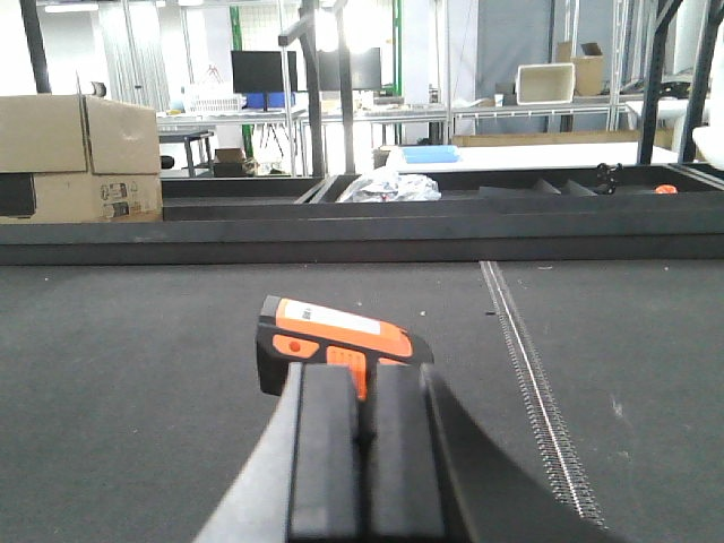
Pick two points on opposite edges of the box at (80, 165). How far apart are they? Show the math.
Physical span ≈ 21.5 cm
Endpoints: (80, 96), (80, 221)
Span in pixels = 221 - 96 = 125 px
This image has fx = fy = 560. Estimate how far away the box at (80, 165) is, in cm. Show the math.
Distance from the camera = focal length * physical span / span in pixels = 560 * 21.5 / 125 = 96.3 cm
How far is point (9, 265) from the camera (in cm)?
101.4
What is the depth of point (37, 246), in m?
0.994
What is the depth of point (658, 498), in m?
0.414
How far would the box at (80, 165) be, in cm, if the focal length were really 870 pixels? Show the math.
Distance from the camera = focal length * physical span / span in pixels = 870 * 21.5 / 125 = 149.6 cm
